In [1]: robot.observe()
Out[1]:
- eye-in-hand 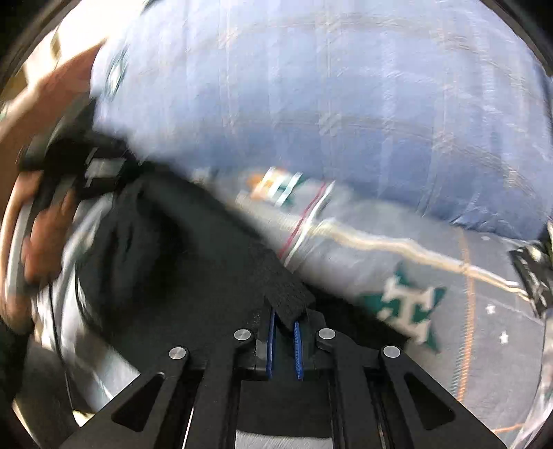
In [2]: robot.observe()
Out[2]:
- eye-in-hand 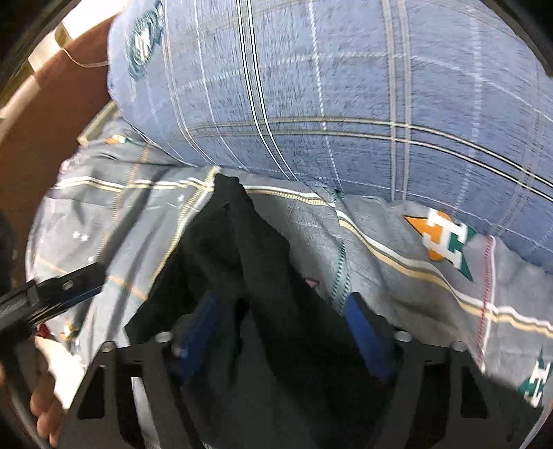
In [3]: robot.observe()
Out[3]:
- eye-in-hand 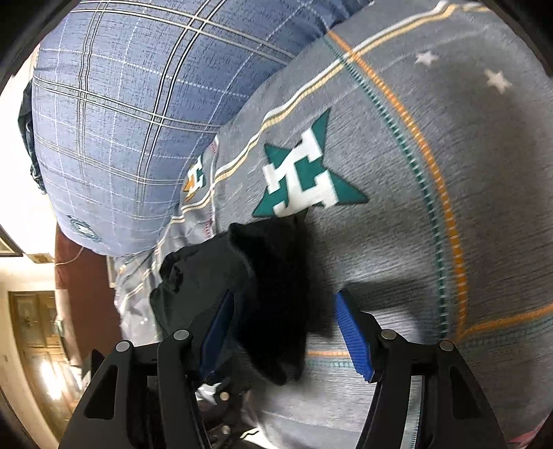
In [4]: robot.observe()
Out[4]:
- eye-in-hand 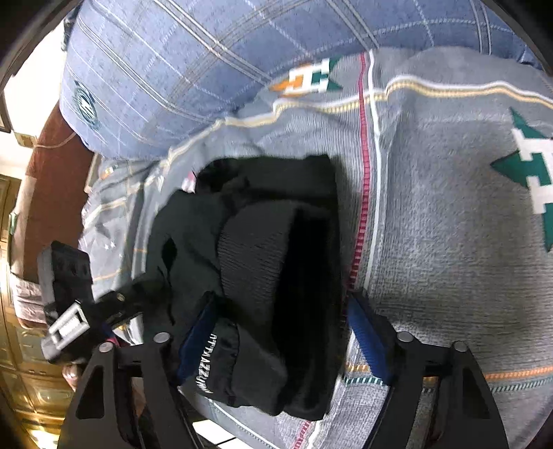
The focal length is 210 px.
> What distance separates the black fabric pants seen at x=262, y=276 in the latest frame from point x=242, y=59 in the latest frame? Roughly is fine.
27 centimeters
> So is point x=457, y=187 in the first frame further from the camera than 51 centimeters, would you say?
No
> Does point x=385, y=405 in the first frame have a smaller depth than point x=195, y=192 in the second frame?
Yes
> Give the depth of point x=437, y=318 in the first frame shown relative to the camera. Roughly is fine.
16 centimeters
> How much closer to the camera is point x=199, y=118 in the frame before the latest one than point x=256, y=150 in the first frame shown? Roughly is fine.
6 centimeters
